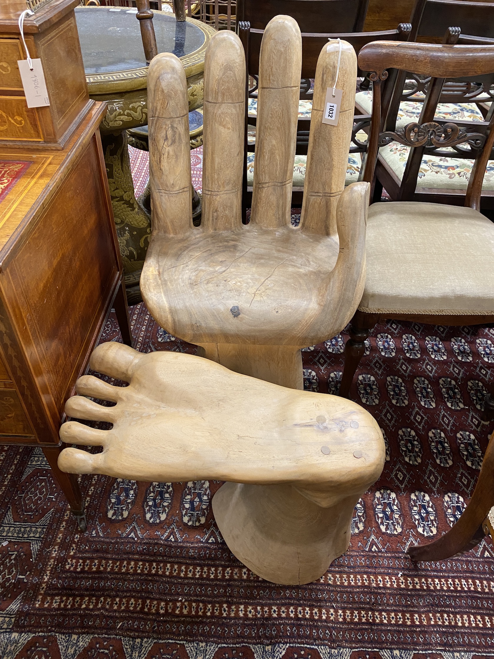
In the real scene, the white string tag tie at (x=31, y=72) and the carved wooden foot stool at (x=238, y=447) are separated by 663mm, point to point.
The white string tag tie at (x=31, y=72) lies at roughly 982mm from the camera.
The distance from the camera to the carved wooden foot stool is 986mm.
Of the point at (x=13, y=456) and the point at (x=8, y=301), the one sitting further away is the point at (x=13, y=456).
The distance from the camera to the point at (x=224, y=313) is 1148mm.
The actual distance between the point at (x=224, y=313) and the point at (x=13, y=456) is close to 627mm.
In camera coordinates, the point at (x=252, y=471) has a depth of 963mm.
